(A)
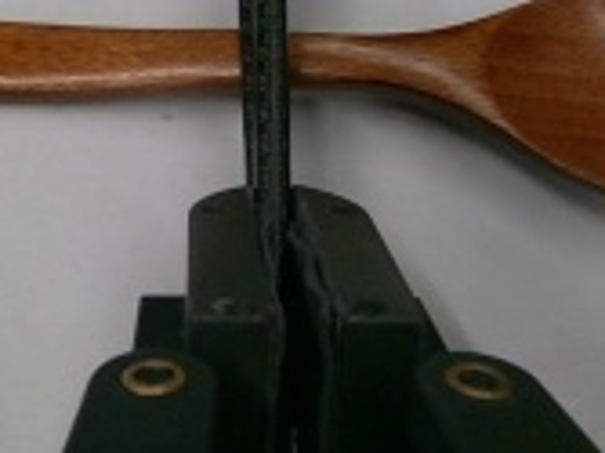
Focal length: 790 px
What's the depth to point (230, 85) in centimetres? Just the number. 12.7
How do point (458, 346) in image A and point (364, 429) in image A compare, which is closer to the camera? point (364, 429) in image A
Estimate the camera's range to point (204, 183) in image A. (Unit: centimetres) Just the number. 12.8
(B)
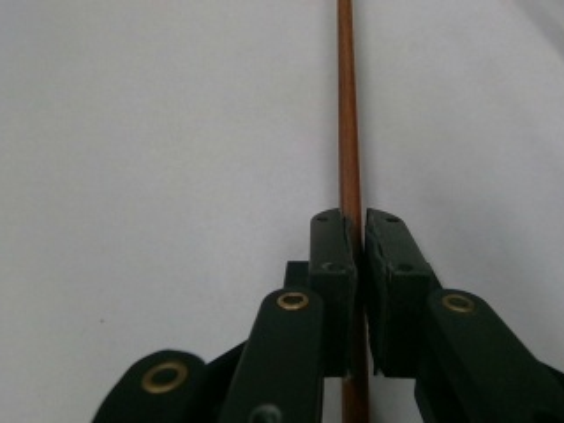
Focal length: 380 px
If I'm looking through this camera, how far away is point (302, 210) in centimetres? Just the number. 12.1
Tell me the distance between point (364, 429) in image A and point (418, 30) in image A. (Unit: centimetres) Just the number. 8.6
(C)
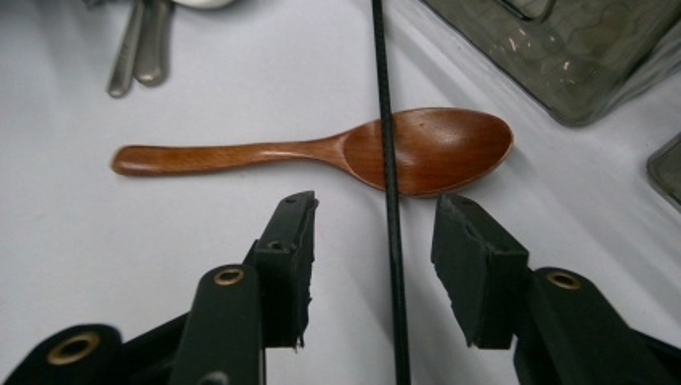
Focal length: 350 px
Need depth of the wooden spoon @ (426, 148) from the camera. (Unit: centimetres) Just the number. 13.9
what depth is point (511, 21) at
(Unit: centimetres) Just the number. 14.3
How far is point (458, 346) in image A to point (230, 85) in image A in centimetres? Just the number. 5.3
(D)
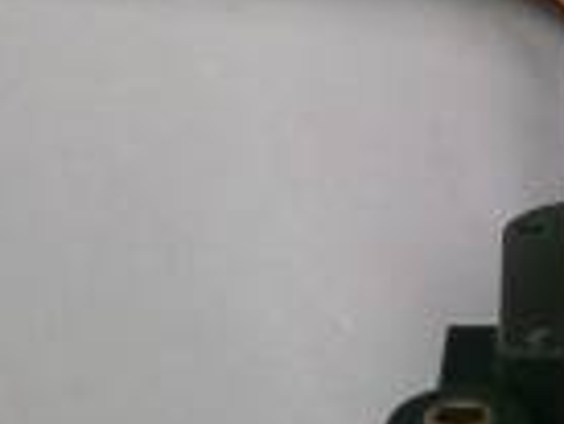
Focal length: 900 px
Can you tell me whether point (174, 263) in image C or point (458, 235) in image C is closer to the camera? point (458, 235) in image C
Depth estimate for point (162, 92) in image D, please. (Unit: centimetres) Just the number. 13.1
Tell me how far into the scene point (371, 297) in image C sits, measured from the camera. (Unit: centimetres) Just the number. 13.1
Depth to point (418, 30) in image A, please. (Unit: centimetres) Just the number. 13.9
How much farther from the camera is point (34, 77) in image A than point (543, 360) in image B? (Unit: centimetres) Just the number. 2.9
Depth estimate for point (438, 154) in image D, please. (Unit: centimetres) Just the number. 11.8
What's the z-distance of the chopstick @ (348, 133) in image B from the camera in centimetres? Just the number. 12.8
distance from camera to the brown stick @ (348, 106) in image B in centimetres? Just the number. 13.2
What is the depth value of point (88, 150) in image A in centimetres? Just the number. 12.9
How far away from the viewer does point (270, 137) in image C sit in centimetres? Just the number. 17.2
